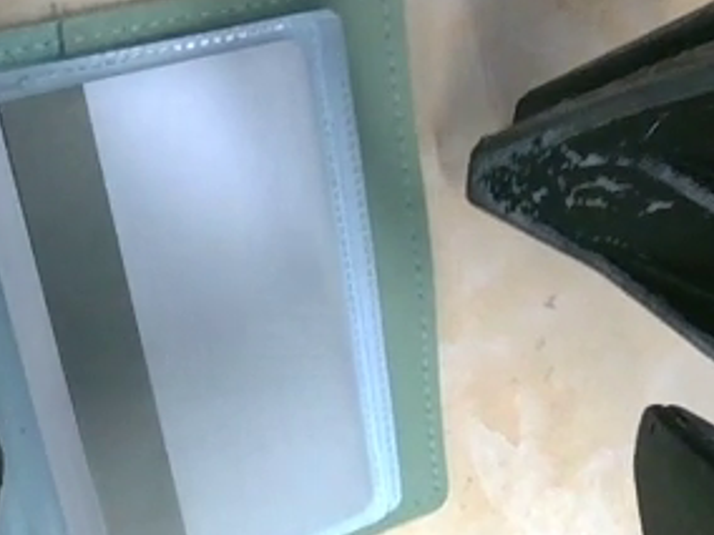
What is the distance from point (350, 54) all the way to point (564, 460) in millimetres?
104

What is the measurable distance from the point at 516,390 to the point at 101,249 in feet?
0.324

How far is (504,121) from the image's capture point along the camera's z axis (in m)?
0.208

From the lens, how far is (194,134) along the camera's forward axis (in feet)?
0.562

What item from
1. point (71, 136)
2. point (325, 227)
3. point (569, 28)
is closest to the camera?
point (71, 136)

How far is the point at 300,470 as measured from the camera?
0.633 ft

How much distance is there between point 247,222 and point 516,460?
87mm

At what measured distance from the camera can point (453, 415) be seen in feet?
0.717

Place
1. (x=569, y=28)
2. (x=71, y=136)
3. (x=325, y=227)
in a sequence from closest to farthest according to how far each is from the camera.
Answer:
(x=71, y=136), (x=325, y=227), (x=569, y=28)

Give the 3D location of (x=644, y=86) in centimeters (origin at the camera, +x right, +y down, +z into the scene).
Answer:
(4.2, -2.6, 15.9)

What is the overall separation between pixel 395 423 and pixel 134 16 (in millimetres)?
88

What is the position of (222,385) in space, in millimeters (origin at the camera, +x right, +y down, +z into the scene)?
(-23, 20, 181)

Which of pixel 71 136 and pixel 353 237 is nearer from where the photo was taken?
pixel 71 136

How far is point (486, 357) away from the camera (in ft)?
0.720

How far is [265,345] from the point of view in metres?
0.185

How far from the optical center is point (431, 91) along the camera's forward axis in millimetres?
198

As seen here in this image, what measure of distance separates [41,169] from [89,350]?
28 mm

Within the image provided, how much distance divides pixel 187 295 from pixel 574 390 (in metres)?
0.097

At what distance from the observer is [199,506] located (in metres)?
0.183

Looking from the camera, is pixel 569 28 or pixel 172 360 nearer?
pixel 172 360

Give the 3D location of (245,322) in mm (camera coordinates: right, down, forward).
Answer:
(-19, 9, 182)

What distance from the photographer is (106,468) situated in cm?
16.9
